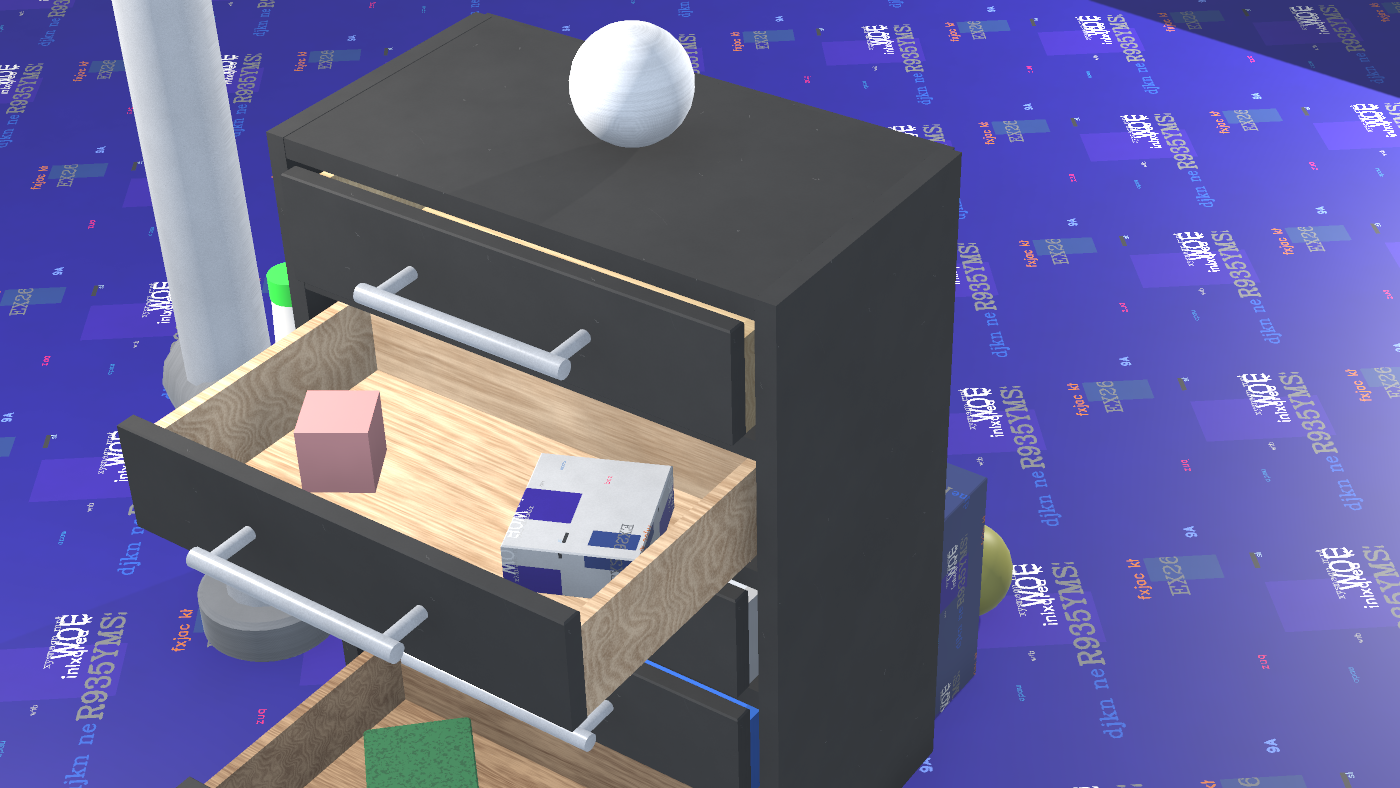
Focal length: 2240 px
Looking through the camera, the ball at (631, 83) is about 1.16 m away.
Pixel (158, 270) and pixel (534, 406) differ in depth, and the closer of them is pixel (534, 406).
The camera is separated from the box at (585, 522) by 1.15 m.
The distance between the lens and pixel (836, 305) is 1.12 m.
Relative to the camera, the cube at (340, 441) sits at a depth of 1.21 m.
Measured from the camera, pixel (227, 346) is 1.39 m away.
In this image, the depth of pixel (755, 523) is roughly 1.17 m.
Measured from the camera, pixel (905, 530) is 1.28 m away.
